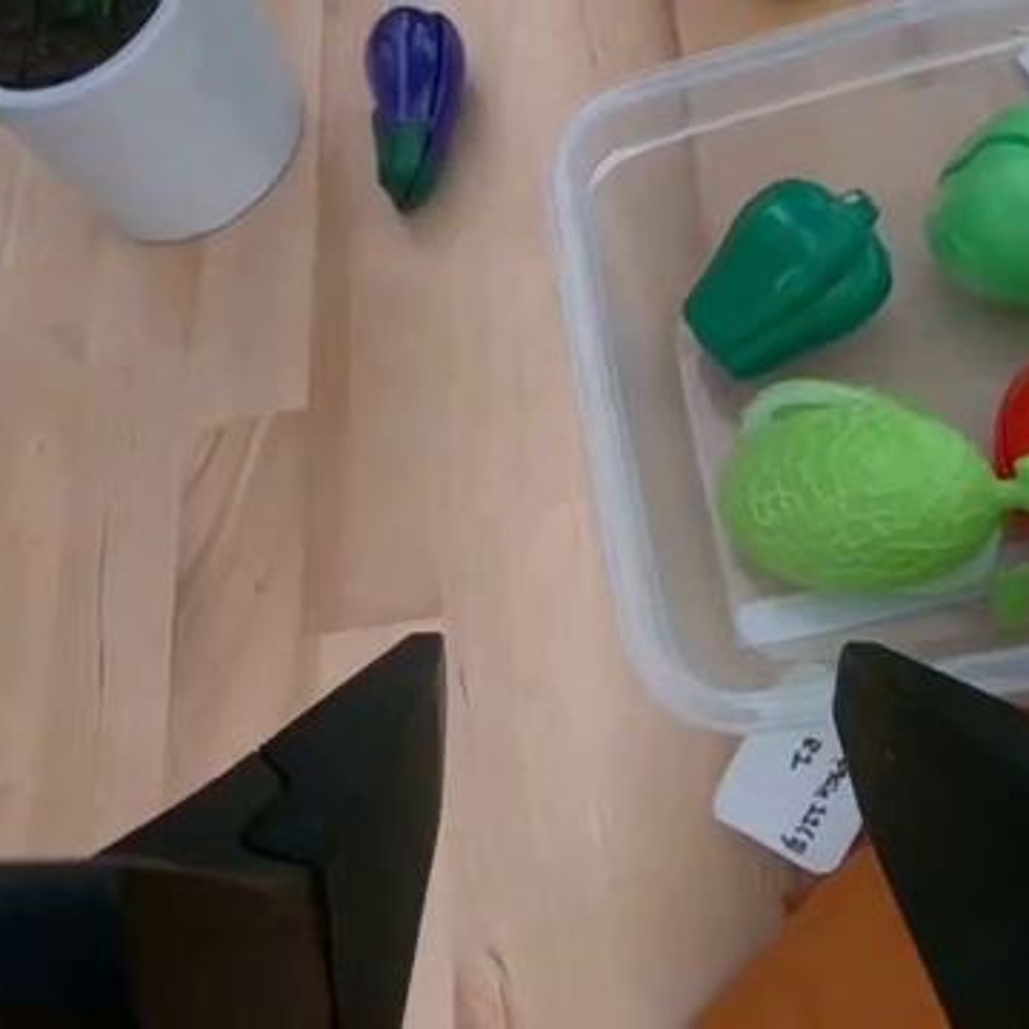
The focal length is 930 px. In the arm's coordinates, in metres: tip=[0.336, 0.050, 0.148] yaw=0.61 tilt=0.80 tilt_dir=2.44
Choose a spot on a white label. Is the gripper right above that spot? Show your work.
White label: at (784, 804)
Going straight down, the gripper lands at: (726, 808)
Error right in the picture: about 0.014 m
Error up in the picture: about 0.000 m
Picture right, in the arm's axes = (cos(yaw), sin(yaw)) = (cos(0.61), sin(0.61)) = (0.820, 0.573)
Picture up, in the arm's axes = (-sin(yaw), cos(yaw)) = (-0.573, 0.820)
Move = error right * picture right + error up * picture up = 0.014 * (0.820, 0.573) + 0.000 * (-0.573, 0.820) = (0.011, 0.008) m
New position = tip + move = (0.336, 0.050) + (0.011, 0.008) = (0.347, 0.058) m
Length of the move = sqrt(0.011^2 + 0.008^2) = 0.014 m
Lined up (within 0.02 m)? 0.014 < 0.02, so yes
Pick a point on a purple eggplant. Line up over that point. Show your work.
Purple eggplant: at (415, 41)
Going straight down, the gripper lands at: (726, 808)
Error right in the picture: about -0.084 m
Error up in the picture: about 0.252 m
Picture right, in the arm's axes = (cos(yaw), sin(yaw)) = (cos(0.61), sin(0.61)) = (0.820, 0.573)
Picture up, in the arm's axes = (-sin(yaw), cos(yaw)) = (-0.573, 0.820)
Move = error right * picture right + error up * picture up = -0.084 * (0.820, 0.573) + 0.252 * (-0.573, 0.820) = (-0.213, 0.159) m
New position = tip + move = (0.336, 0.050) + (-0.213, 0.159) = (0.123, 0.209) m
Length of the move = sqrt((-0.213)^2 + 0.159^2) = 0.266 m
Lined up to begin with (within 0.02 m)? 0.266 >= 0.02, so no
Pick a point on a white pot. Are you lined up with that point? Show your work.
White pot: at (167, 130)
Going straight down, the gripper lands at: (726, 808)
Error right in the picture: about -0.166 m
Error up in the picture: about 0.217 m
Picture right, in the arm's axes = (cos(yaw), sin(yaw)) = (cos(0.61), sin(0.61)) = (0.820, 0.573)
Picture up, in the arm's axes = (-sin(yaw), cos(yaw)) = (-0.573, 0.820)
Move = error right * picture right + error up * picture up = -0.166 * (0.820, 0.573) + 0.217 * (-0.573, 0.820) = (-0.260, 0.083) m
New position = tip + move = (0.336, 0.050) + (-0.260, 0.083) = (0.076, 0.133) m
Length of the move = sqrt((-0.260)^2 + 0.083^2) = 0.273 m
Lined up (within 0.02 m)? 0.273 >= 0.02, so no
